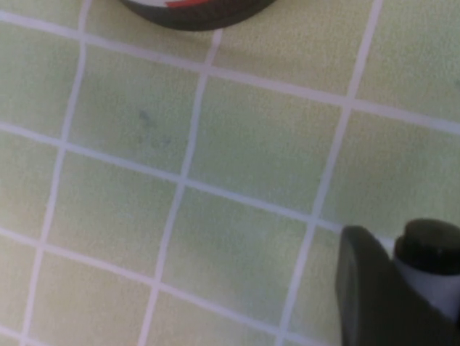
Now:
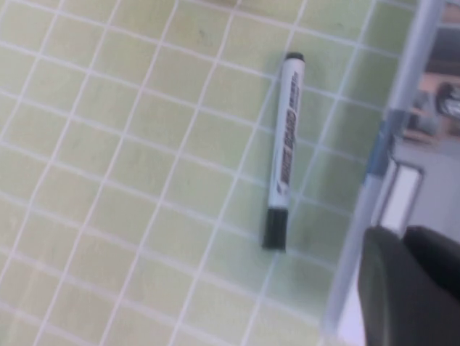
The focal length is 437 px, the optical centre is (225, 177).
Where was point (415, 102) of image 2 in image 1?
out of view
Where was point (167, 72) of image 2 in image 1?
[87, 206]
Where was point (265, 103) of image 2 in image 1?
[299, 274]
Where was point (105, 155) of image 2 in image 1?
out of view
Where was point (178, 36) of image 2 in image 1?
[96, 129]
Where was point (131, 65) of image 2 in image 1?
[16, 192]
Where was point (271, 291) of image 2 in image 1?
out of view
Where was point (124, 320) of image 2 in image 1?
out of view
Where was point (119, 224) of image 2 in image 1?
out of view
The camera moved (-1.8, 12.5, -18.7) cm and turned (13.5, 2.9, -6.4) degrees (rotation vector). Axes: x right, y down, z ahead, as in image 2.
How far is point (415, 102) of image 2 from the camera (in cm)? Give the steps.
Same point in image 1: out of view, so can't triangulate
Depth: about 25.0 cm
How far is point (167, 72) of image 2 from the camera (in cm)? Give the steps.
Same point in image 1: (87, 206)
Lens distortion: small
With the camera's turn undone = (87, 206) rotated by (-13.5, -2.9, 6.4) degrees = (47, 296)
Shift in y = 296 - 72 = 224 px
Pixels from centre = 296 - 177 = 119 px
Depth = (focal length * move down - pixels from centre * move ahead) / shift = (437 * 12.5 - 119 * (-18.7)) / 224 = (5462.5 - (-2225.3)) / 224 = 7687.8 / 224 = 34.3 cm
